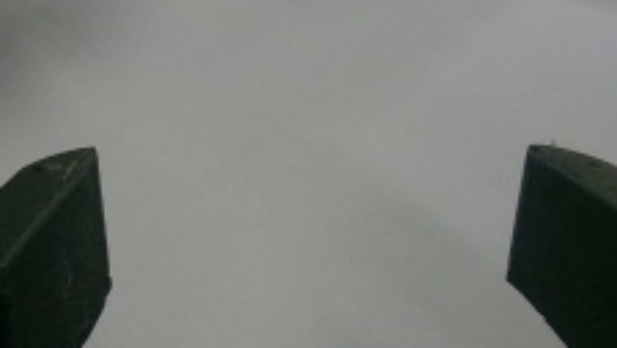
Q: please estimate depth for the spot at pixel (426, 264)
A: 19.1 cm.
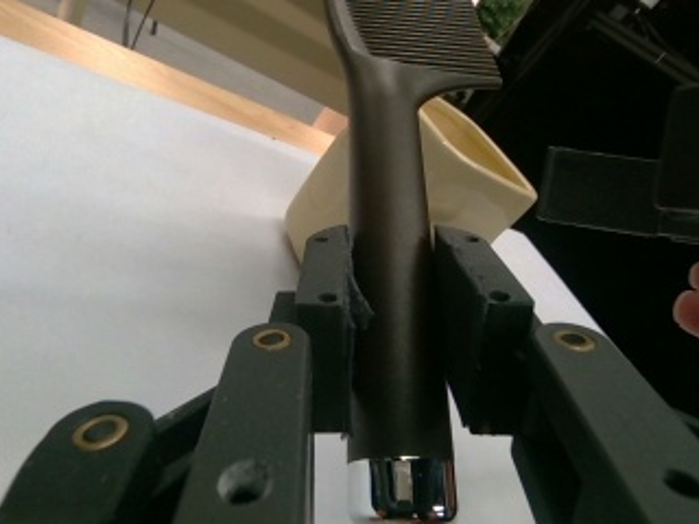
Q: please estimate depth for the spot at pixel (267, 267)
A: 26.0 cm.
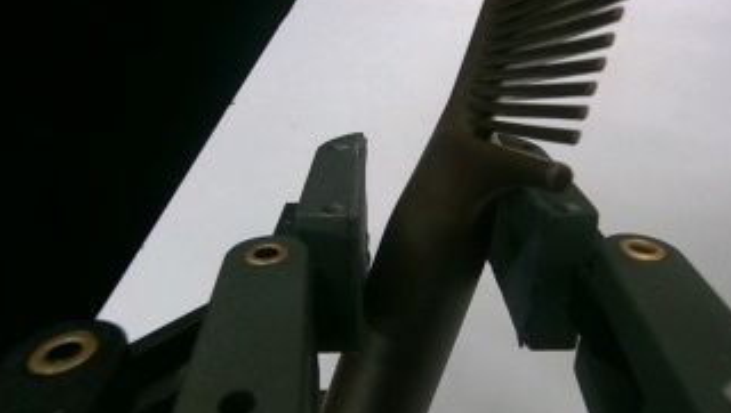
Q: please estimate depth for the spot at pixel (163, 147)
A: 99.7 cm.
